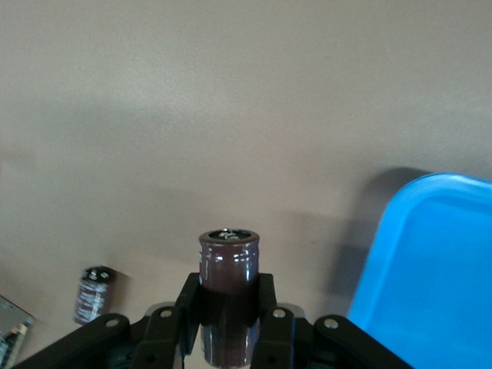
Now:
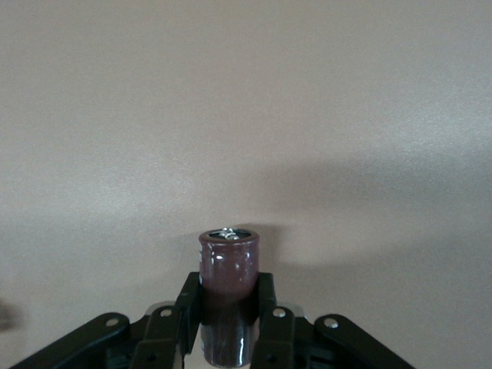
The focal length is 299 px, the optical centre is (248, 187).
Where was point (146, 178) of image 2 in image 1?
[87, 103]
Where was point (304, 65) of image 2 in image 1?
[213, 56]
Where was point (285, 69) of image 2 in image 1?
[199, 55]
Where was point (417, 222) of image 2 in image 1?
[255, 196]
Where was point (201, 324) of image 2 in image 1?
on the gripper
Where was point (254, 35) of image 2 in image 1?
[185, 20]
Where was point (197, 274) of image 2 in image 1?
on the gripper
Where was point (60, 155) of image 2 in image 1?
[34, 66]
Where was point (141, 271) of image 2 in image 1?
[72, 165]
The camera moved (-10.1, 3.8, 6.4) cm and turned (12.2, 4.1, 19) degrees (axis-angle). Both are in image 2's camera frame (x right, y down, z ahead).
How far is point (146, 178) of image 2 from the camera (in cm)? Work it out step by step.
In image 1: (87, 103)
Lens distortion: small
Without the rotation = (87, 103) rotated by (-12.2, -4.1, -19) degrees = (53, 227)
Parallax in x = 53 - 146 = -93 px
Pixels from centre = 53 - 248 = -195 px
Depth = (focal length × move right - pixels from centre × move ahead) / parallax = (299 × (-10.1) - (-195) × 6.4) / (-93) = (-3019.9 - (-1248)) / (-93) = -1771.9 / (-93) = 19.1 cm
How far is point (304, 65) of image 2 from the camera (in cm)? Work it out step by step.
In image 1: (213, 56)
Lens distortion: small
Without the rotation = (213, 56) rotated by (-12.2, -4.1, -19) degrees = (165, 145)
Parallax in x = 165 - 304 = -139 px
Pixels from centre = 165 - 248 = -83 px
Depth = (focal length × move right - pixels from centre × move ahead) / parallax = (299 × (-10.1) - (-83) × 6.4) / (-139) = (-3019.9 - (-531.2)) / (-139) = -2488.7 / (-139) = 17.9 cm
